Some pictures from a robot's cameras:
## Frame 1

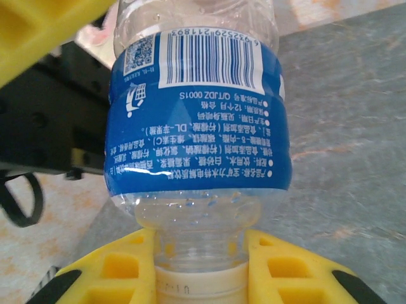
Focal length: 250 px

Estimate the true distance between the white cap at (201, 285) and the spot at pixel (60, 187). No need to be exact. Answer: 0.68 metres
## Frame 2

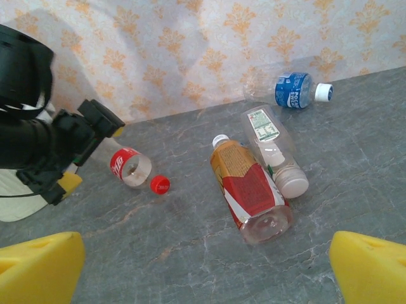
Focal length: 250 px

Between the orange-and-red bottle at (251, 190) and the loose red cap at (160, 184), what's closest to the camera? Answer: the orange-and-red bottle
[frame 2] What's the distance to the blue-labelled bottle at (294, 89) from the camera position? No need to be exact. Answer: 0.43 metres
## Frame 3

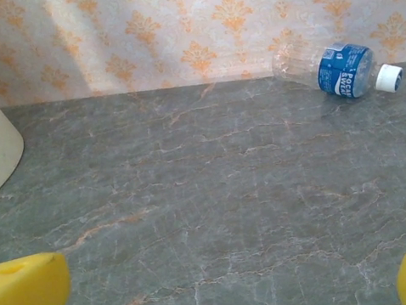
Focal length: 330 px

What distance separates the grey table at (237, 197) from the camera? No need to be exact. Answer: 0.36 metres
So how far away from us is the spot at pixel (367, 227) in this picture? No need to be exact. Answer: 0.29 metres
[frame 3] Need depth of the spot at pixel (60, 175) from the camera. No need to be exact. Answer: 0.48 metres
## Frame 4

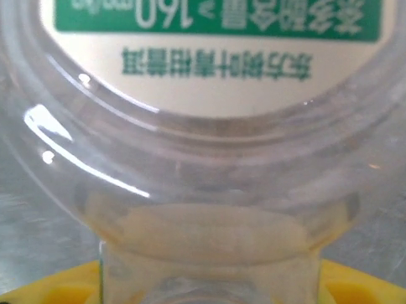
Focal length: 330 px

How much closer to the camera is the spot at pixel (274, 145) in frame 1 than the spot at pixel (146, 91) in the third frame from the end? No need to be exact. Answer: 0.52 metres
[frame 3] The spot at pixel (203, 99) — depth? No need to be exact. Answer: 0.51 metres
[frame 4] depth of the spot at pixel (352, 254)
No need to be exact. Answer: 0.15 metres
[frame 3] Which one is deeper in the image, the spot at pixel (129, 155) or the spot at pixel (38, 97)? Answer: the spot at pixel (38, 97)
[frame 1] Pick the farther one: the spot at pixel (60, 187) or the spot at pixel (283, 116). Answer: the spot at pixel (60, 187)
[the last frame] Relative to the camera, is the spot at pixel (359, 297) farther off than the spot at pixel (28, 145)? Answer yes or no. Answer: no
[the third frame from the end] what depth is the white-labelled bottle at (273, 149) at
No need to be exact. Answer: 0.35 metres
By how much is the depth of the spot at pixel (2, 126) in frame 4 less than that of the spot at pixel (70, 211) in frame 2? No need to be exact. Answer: 0.33 metres
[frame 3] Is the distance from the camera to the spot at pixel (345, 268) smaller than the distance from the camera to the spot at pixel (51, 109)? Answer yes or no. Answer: yes
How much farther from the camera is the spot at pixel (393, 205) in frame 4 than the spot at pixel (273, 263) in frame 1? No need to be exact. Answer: 0.08 metres
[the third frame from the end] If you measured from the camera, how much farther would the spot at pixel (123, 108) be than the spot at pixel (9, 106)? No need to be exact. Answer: 0.42 metres
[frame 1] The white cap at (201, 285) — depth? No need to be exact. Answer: 0.06 metres
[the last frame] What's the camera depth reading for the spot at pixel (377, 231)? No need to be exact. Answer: 0.15 metres
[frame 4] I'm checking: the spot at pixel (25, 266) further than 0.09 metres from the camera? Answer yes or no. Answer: yes
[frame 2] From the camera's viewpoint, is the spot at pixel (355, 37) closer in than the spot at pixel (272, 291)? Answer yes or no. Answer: no
